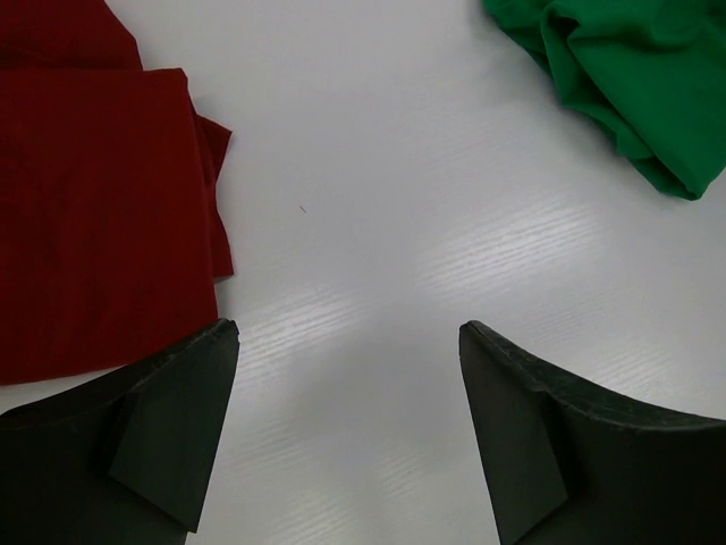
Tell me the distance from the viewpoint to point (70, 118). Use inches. 10.1in.
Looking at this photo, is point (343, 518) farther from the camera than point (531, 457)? Yes.
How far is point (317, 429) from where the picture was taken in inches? 12.0in.
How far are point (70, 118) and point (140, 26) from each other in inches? 5.1in.
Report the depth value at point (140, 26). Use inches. 13.3in.
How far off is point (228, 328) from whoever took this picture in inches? 5.4in.
